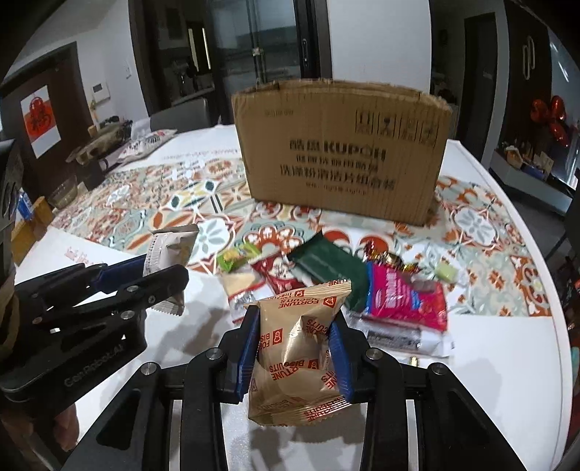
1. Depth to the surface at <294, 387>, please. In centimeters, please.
about 7.5cm
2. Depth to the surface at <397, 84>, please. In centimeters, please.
about 99.5cm
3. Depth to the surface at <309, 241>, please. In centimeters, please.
about 23.0cm
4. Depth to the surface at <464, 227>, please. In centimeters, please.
about 24.2cm
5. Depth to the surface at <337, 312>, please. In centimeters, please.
about 9.9cm
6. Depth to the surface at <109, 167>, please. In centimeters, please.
about 60.6cm
